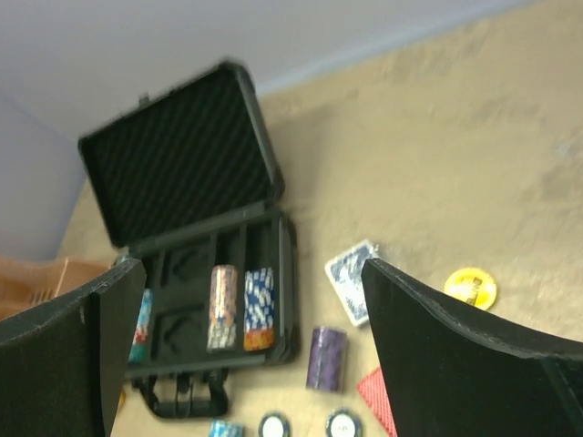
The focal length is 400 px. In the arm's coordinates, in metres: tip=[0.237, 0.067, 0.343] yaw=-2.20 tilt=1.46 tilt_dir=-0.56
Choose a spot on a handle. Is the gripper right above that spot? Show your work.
Handle: at (183, 409)
Where the gripper would land: (438, 388)
Error right in the picture ≈ -0.314 m
Error up in the picture ≈ -0.002 m
Picture right, in the arm's axes = (cos(yaw), sin(yaw)) = (cos(-2.20), sin(-2.20)) = (-0.589, -0.808)
Picture up, in the arm's axes = (-sin(yaw), cos(yaw)) = (0.808, -0.589)
Move = error right × picture right + error up × picture up = -0.314 × (-0.589, -0.808) + (-0.002) × (0.808, -0.589) = (0.183, 0.255) m
New position = tip + move = (0.237, 0.067) + (0.183, 0.255) = (0.420, 0.322) m
Length of the move = √(0.183² + 0.255²) = 0.314 m
Lined up (within 0.02 m)? 0.314 ≥ 0.02, so no
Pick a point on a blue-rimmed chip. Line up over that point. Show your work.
Blue-rimmed chip: at (274, 419)
Where the gripper would land: (438, 388)
Error right in the picture ≈ -0.187 m
Error up in the picture ≈ -0.019 m
Picture right, in the arm's axes = (cos(yaw), sin(yaw)) = (cos(-2.20), sin(-2.20)) = (-0.589, -0.808)
Picture up, in the arm's axes = (-sin(yaw), cos(yaw)) = (0.808, -0.589)
Move = error right × picture right + error up × picture up = -0.187 × (-0.589, -0.808) + (-0.019) × (0.808, -0.589) = (0.095, 0.162) m
New position = tip + move = (0.237, 0.067) + (0.095, 0.162) = (0.332, 0.229) m
Length of the move = √(0.095² + 0.162²) = 0.188 m
Lined up before the move (within 0.02 m)? 0.188 ≥ 0.02, so no
